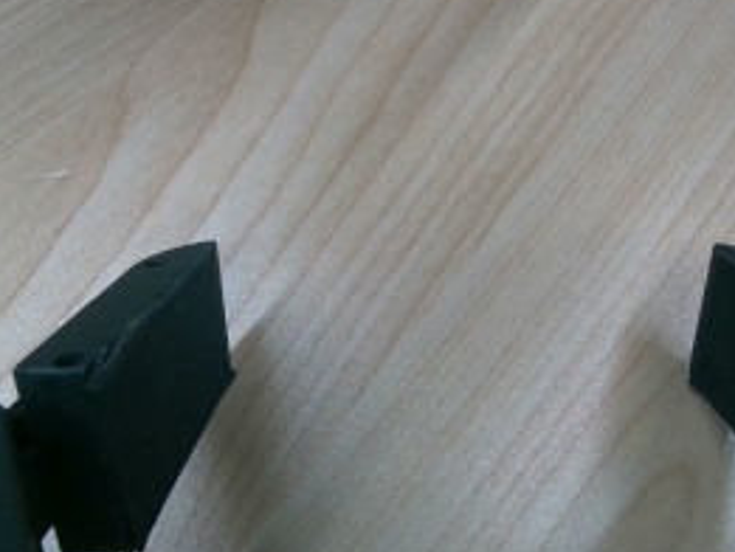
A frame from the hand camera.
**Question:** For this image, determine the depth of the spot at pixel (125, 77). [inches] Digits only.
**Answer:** 5.3

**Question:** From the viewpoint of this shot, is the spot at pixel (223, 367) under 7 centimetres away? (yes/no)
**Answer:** No.

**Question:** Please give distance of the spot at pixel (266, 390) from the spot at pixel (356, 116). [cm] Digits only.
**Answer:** 5.9

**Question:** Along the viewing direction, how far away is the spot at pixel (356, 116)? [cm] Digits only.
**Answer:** 12.7

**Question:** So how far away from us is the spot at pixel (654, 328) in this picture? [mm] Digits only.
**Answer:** 102

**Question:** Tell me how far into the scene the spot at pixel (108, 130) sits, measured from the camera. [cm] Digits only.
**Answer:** 12.9

